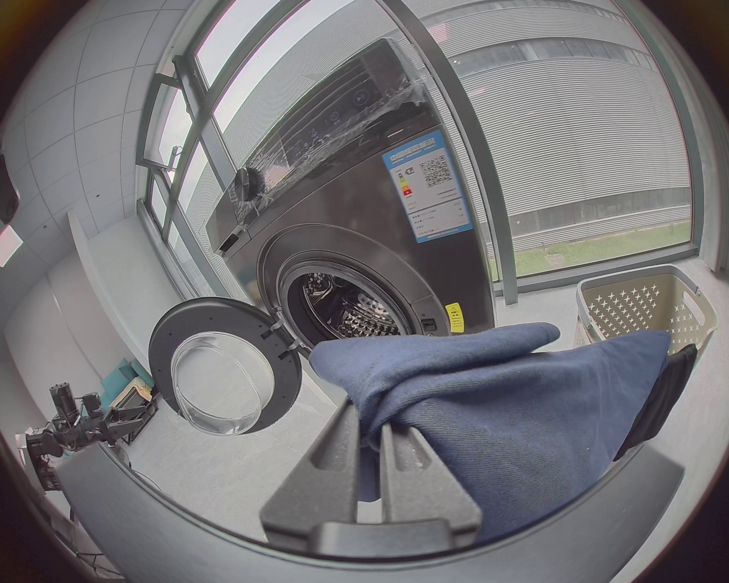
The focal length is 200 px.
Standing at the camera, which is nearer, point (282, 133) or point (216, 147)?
point (282, 133)

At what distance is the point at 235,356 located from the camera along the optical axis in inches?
16.52

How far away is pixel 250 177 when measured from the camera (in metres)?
0.27

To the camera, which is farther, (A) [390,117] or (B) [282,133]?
(B) [282,133]

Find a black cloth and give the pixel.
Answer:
[661, 390]

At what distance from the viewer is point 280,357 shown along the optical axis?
1.616 feet

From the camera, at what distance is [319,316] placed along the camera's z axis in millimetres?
556

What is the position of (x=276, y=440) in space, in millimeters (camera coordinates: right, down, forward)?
(-397, 673, 709)

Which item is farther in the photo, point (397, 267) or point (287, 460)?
point (287, 460)

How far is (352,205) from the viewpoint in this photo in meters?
0.24

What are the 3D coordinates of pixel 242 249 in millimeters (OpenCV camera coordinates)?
(-273, -94, 392)

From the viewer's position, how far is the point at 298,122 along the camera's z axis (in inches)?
7.66

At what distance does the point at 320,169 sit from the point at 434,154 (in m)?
0.14

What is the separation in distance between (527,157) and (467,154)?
25.4 cm

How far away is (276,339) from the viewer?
18.97 inches

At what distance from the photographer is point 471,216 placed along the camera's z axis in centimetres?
18.7

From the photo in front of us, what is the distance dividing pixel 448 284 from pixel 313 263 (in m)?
0.22

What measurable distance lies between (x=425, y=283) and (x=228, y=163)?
1.70 metres
